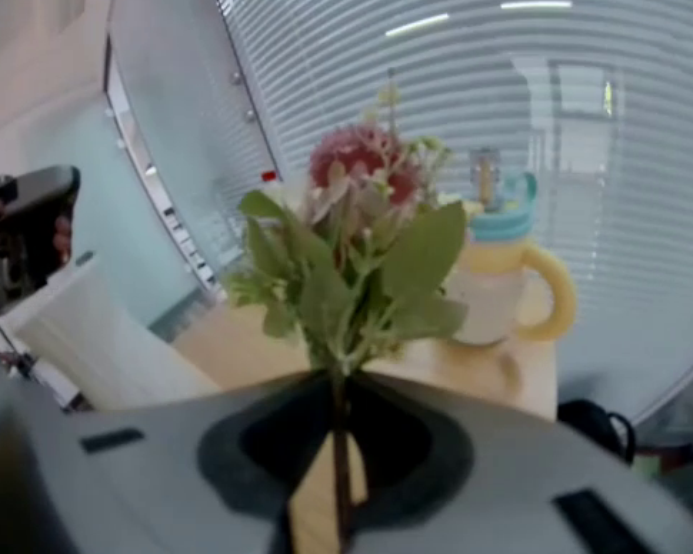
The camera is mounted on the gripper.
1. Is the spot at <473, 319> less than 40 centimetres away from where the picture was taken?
Yes
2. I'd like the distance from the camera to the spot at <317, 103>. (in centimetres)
33.4 centimetres
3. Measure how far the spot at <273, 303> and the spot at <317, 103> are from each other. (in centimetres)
40.6 centimetres
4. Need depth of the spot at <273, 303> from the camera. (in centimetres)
11.5 centimetres
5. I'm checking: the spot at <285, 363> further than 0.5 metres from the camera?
No
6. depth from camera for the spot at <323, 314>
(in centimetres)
10.4 centimetres
